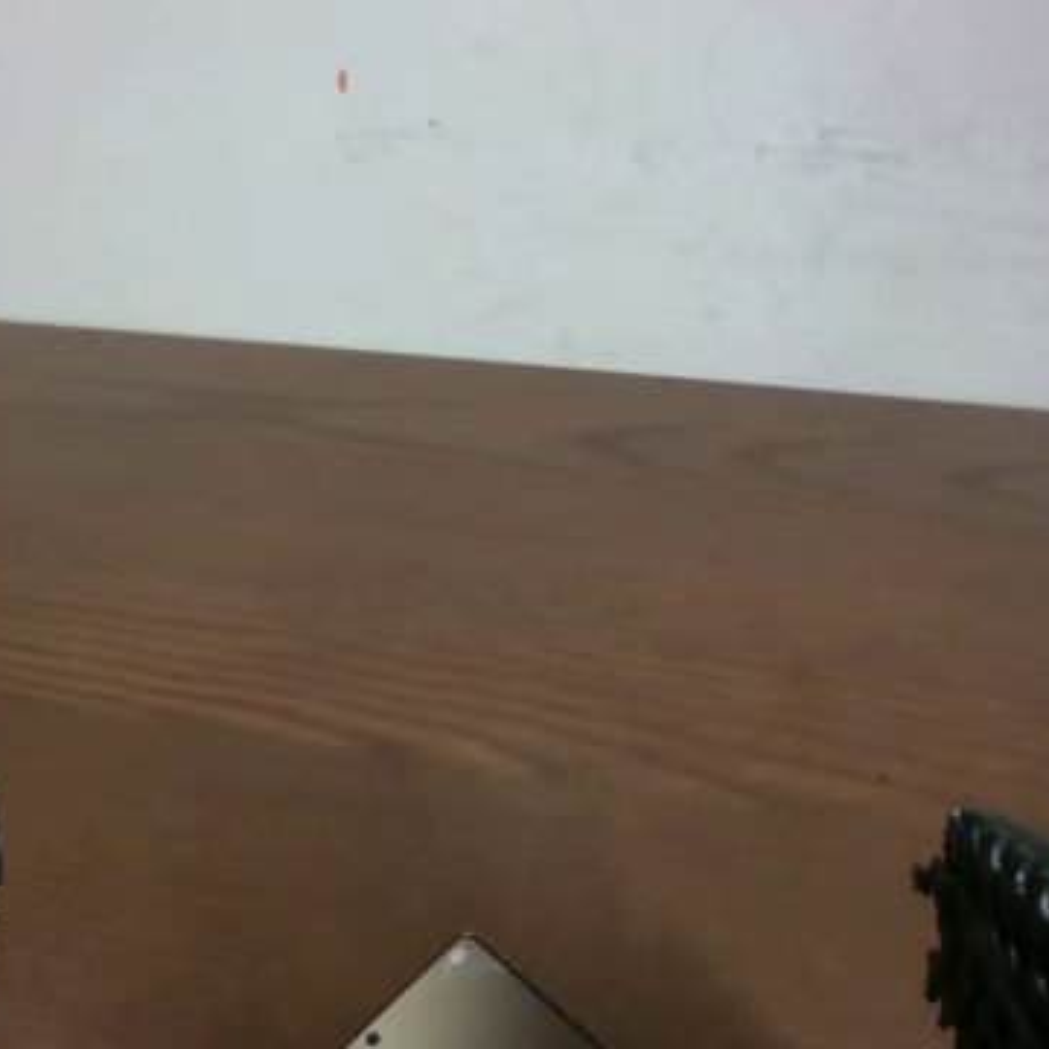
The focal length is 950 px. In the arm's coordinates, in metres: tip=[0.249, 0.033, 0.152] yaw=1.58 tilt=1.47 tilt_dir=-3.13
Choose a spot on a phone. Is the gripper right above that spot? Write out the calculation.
Phone: at (470, 1006)
Going straight down, the gripper lands: below the image
Offset right in the image: about 0.002 m
Offset up in the image: about 0.077 m
Image right, in the arm's axes = (cos(yaw), sin(yaw)) = (cos(1.58), sin(1.58)) = (-0.009, 1.000)
Image up, in the arm's axes = (-sin(yaw), cos(yaw)) = (-1.000, -0.009)
Move = offset right * image right + offset up * image up = 0.002 * (-0.009, 1.000) + 0.077 * (-1.000, -0.009) = (-0.077, 0.001) m
New position = tip + move = (0.249, 0.033) + (-0.077, 0.001) = (0.172, 0.034) m
Distance to move = sqrt((-0.077)^2 + 0.001^2) = 0.077 m
Lined up (within 0.02 m)? 0.077 >= 0.02, so no
